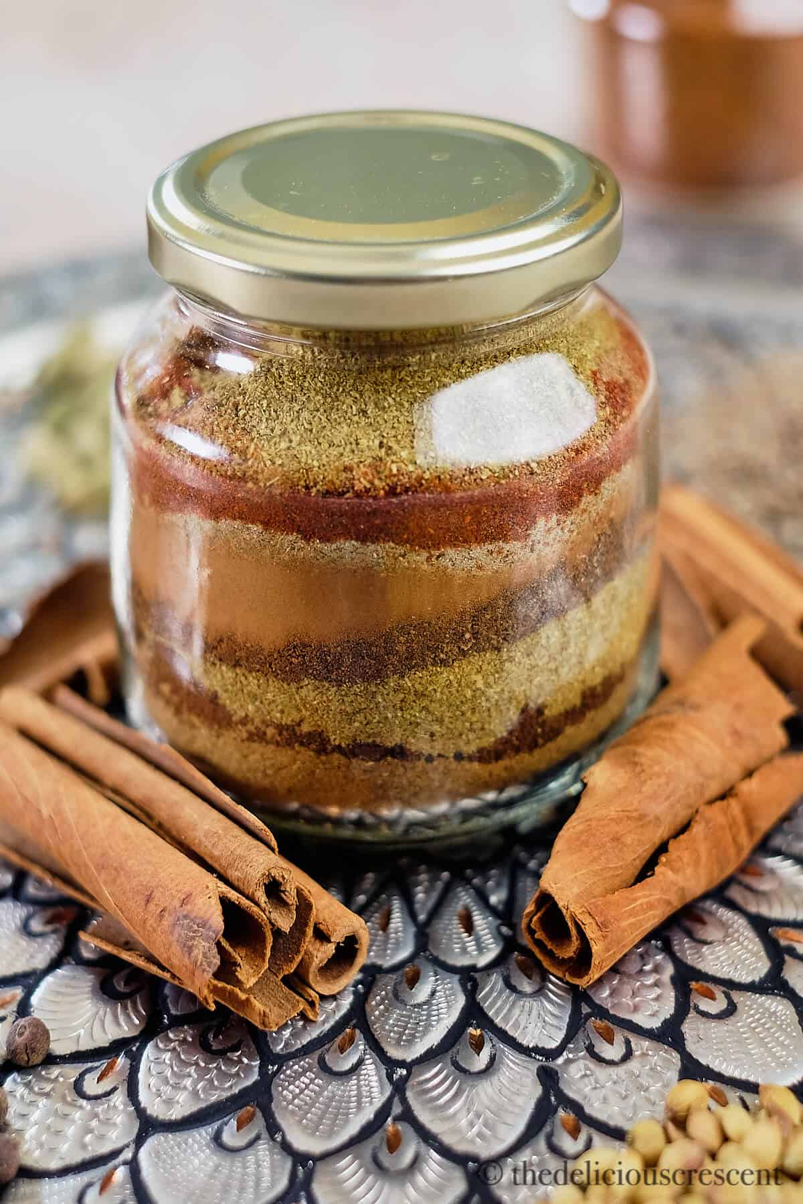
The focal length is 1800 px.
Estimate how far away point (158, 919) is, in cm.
24.4
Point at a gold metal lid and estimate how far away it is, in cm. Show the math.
Location: (383, 219)
Endpoints: (148, 223), (617, 216)
Size in pixels = sqrt((617 - 148)**2 + (223 - 216)**2) = 469 px
Physical size ~ 6.3 cm
Depth = focal length * physical size / size in pixels = 1800 * 6.3 / 469 = 24.2 cm
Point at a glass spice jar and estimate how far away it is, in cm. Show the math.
Location: (389, 473)
Endpoints: (377, 112), (395, 841)
Size in pixels = sqrt((395 - 377)**2 + (841 - 112)**2) = 729 px
Physical size ~ 10.0 cm
Depth = focal length * physical size / size in pixels = 1800 * 10.0 / 729 = 24.7 cm
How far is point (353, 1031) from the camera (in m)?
0.247
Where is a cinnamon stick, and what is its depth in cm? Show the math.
Location: (658, 796)
Endpoints: (539, 955), (762, 626)
Size in pixels = sqrt((762 - 539)**2 + (955 - 626)**2) = 397 px
Physical size ~ 5.8 cm
Depth = focal length * physical size / size in pixels = 1800 * 5.8 / 397 = 26.3 cm
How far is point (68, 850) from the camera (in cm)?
26.1
